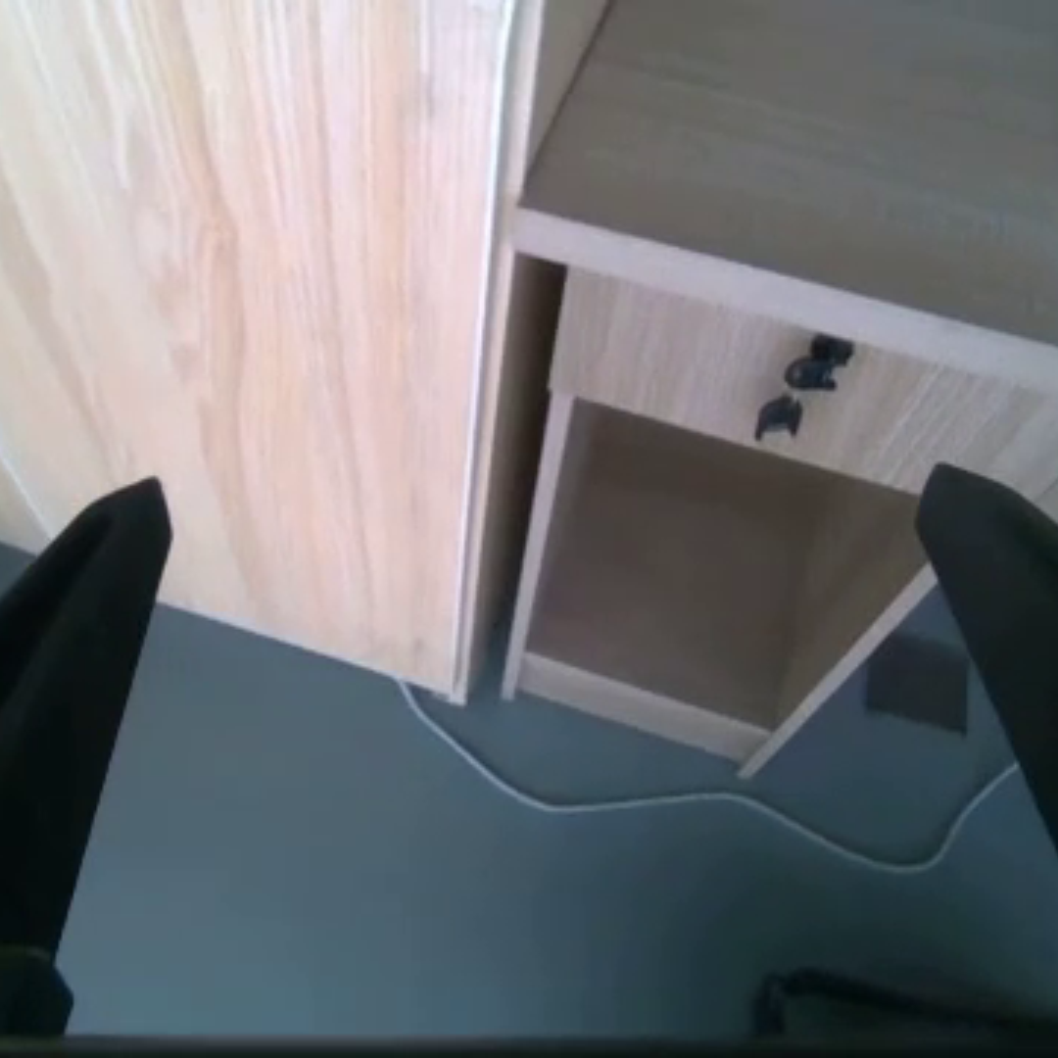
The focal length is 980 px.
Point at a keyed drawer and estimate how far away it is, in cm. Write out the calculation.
Position in the image: (668, 357)
Edges: (559, 324), (1048, 464)
Size in pixels = sqrt((1048 - 559)^2 + (464 - 324)^2) = 509 px
Actual size ≈ 28.6 cm
Depth = focal length * actual size / size in pixels = 980 * 28.6 / 509 = 55.1 cm
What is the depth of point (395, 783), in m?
1.053
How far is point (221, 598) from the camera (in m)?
0.983
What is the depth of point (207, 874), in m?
0.992
